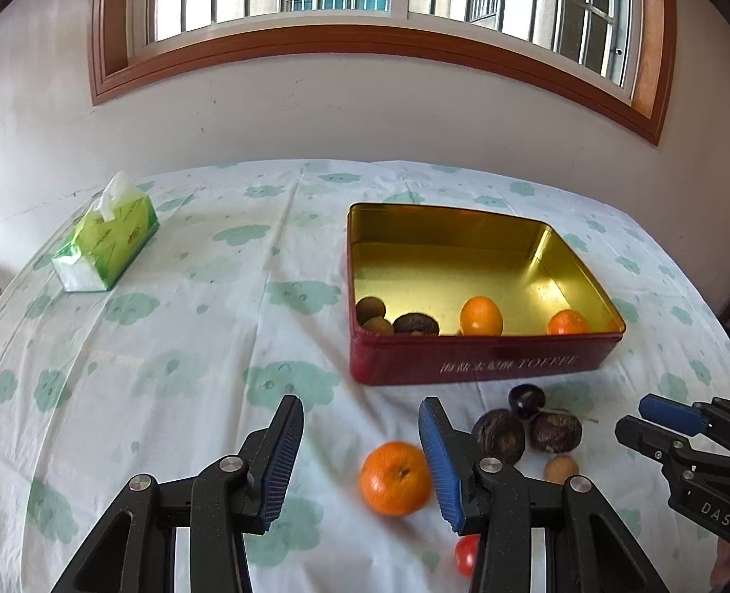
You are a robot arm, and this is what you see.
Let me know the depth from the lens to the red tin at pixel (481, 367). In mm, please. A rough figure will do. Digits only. 204
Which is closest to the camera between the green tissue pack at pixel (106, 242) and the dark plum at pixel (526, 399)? dark plum
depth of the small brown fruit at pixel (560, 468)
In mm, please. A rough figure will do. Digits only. 146
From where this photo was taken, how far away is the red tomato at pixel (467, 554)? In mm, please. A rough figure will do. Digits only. 111
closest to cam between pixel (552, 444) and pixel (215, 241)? pixel (552, 444)
